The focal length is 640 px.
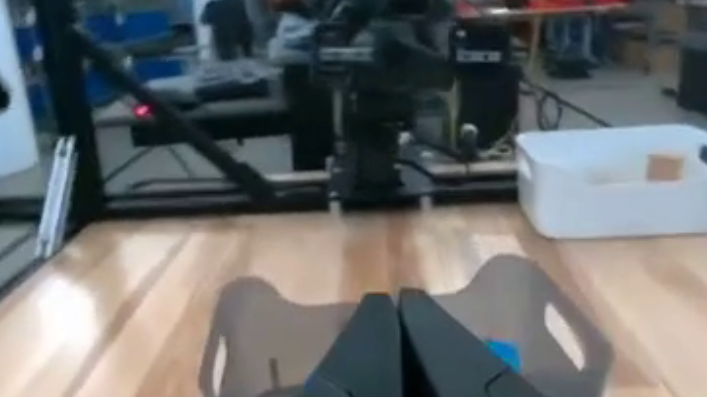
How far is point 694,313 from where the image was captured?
0.49 meters

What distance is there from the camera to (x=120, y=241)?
698 mm

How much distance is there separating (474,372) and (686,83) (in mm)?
4785

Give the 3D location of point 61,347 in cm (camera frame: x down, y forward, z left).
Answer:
(11.7, 48.5, 23.0)

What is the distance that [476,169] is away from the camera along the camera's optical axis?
818mm

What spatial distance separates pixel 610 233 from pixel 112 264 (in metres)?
0.50

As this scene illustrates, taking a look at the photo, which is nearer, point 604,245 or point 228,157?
point 604,245

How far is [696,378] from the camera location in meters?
0.41

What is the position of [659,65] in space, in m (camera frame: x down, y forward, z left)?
(-0.870, 4.253, -1.992)

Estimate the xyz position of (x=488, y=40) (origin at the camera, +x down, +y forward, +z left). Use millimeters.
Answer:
(-148, 602, -125)

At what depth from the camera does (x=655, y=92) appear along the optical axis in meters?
4.30

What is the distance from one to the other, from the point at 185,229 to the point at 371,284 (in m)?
0.26

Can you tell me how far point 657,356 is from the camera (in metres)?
0.44

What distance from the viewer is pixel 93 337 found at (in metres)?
0.50

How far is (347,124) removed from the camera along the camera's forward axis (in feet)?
2.43

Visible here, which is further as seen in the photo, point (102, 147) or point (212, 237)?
point (102, 147)

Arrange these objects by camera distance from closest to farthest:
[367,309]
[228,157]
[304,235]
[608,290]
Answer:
[367,309] < [608,290] < [304,235] < [228,157]

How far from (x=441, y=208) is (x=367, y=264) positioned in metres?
0.18

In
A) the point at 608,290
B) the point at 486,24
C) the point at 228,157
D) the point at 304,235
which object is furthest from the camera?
the point at 228,157

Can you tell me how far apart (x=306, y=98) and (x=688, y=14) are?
12.723ft

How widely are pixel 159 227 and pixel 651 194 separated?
20.67 inches

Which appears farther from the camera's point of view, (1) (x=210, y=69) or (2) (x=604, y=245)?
(1) (x=210, y=69)

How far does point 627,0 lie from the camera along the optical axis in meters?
4.15
